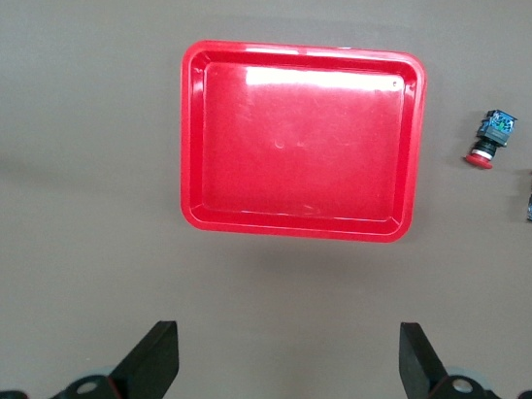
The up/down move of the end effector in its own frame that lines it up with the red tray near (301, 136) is 10.4 cm up.
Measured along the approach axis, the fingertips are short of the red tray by 39.2 cm.
